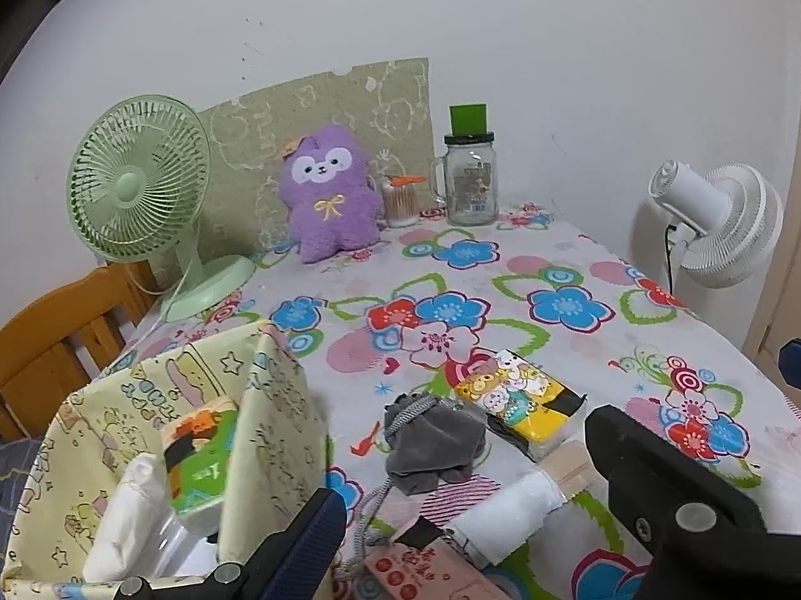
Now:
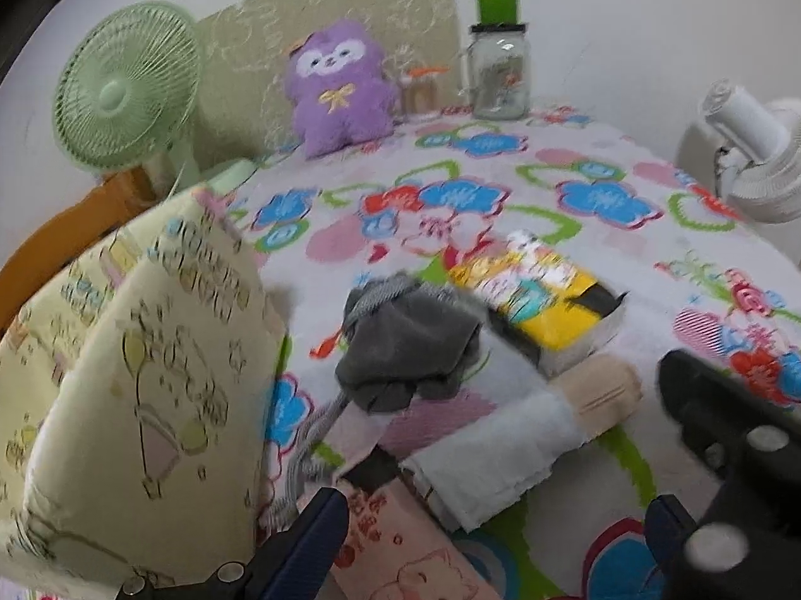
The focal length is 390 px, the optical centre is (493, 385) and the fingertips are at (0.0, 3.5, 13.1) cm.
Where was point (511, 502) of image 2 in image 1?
[519, 545]
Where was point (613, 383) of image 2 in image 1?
[579, 462]
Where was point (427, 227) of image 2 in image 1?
[428, 342]
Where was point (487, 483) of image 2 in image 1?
[504, 534]
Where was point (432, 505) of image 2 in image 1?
[468, 551]
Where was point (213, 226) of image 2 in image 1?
[281, 354]
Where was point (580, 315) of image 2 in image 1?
[554, 416]
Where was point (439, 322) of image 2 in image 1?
[459, 429]
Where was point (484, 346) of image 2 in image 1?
[487, 442]
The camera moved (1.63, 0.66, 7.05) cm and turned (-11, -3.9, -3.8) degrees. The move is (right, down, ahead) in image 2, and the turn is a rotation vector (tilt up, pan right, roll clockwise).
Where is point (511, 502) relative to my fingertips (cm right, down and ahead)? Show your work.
Same point in image 1: (519, 545)
Lens distortion: too large to triangulate
Depth by eye ≈ 12.0 cm
Right of the camera = (x - centre x) × depth / focal length = (511 - 493) × 12.0 / 390 = 0.6 cm
Down from the camera = (y - centre y) × depth / focal length = (502 - 385) × 12.0 / 390 = 3.6 cm
From the fingertips = (right, down, depth) - fingertips = (0.6, 3.6, 12.0) - (0.0, 3.5, 13.1) = (0.6, 0.1, -1.1) cm
Between the fingers? yes
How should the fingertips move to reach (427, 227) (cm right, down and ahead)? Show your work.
Same point in image 1: (428, 342)
Lens distortion: too large to triangulate
Depth by eye ≈ 25.2 cm
Right of the camera ≈ -4.6 cm
Down from the camera ≈ -11.0 cm
From the fingertips = (right, down, depth) - fingertips = (-4.6, -11.0, 25.2) - (0.0, 3.5, 13.1) = (-4.6, -14.5, 12.1) cm
Between the fingers? no
